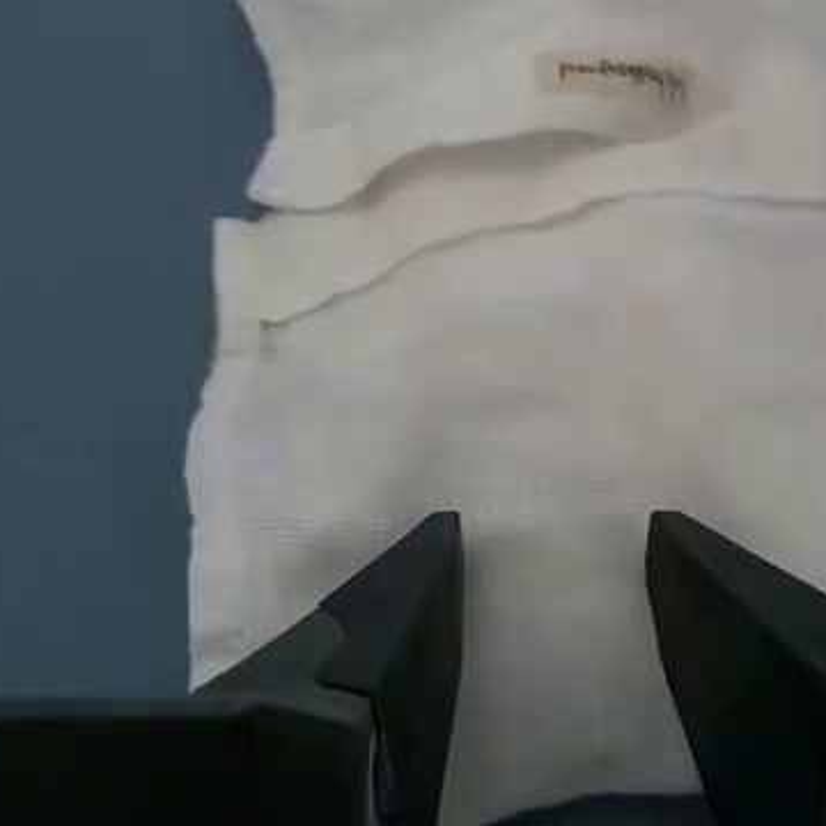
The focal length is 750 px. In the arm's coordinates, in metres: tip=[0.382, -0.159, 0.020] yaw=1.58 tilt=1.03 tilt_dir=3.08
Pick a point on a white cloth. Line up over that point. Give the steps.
White cloth: pixel (804, 320)
Going straight down, the gripper lands at: (539, 588)
Error right in the image ≈ 0.047 m
Error up in the image ≈ 0.046 m
Image right, in the arm's axes = (cos(yaw), sin(yaw)) = (cos(1.58), sin(1.58)) = (-0.009, 1.000)
Image up, in the arm's axes = (-sin(yaw), cos(yaw)) = (-1.000, -0.009)
Move = error right · image right + error up · image up = 0.047 · (-0.009, 1.000) + 0.046 · (-1.000, -0.009) = (-0.046, 0.047) m
New position = tip + move = (0.382, -0.159) + (-0.046, 0.047) = (0.336, -0.112) m
Distance to move = √((-0.046)² + 0.047²) = 0.066 m
Already lined up (within 0.02 m)? 0.066 ≥ 0.02, so no
